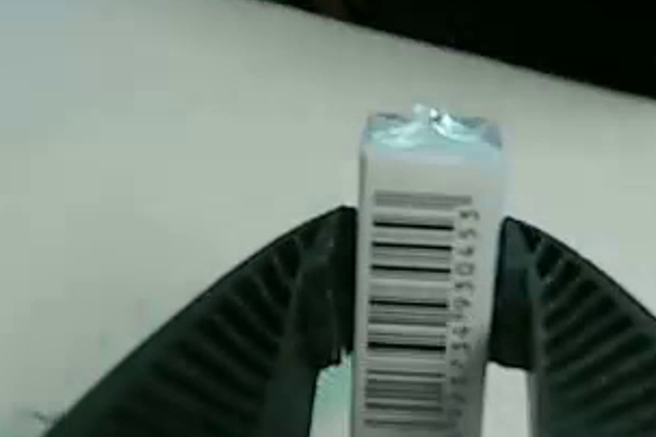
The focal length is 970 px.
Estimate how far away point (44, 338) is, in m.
0.433
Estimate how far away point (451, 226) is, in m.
0.125
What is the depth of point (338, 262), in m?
0.126
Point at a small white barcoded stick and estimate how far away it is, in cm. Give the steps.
Pixel: (414, 329)
Edge pixels: (355, 356), (485, 361)
Size in pixels = √((485 − 355)² + (361 − 356)²) = 130 px
True size ≈ 1.7 cm
Depth = focal length × true size / size in pixels = 970 × 1.7 / 130 = 12.7 cm
